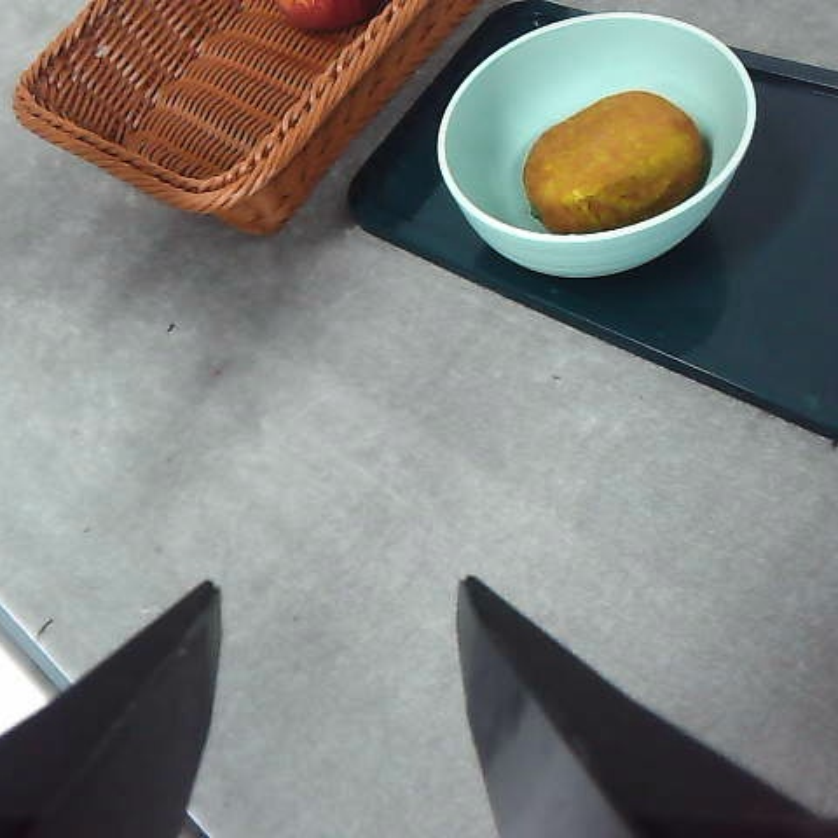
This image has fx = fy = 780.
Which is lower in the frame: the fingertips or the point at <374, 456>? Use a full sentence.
The fingertips are lower in the frame.

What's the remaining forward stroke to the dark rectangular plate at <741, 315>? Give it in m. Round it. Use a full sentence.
The fingertips would come level with the dark rectangular plate at <741, 315> after a forward move of 0.21 metres.

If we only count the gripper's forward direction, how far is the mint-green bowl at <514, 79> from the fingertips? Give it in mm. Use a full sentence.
The axial distance from the jaws to the mint-green bowl at <514, 79> is 278 millimetres.

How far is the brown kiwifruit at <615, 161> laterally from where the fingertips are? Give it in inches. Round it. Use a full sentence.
To line the gripper up with the brown kiwifruit at <615, 161>, it needs to move 4 inches to the right.

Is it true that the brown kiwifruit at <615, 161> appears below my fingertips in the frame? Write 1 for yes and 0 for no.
0.

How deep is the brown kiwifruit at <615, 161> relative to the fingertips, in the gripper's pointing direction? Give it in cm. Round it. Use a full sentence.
Depth-wise, along the approach, the brown kiwifruit at <615, 161> lies in front of the fingers by 23 centimetres.

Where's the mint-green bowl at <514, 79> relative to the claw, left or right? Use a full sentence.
Aligning the TCP with the mint-green bowl at <514, 79> requires a shift to the right.

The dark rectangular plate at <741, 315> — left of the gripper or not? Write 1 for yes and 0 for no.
0

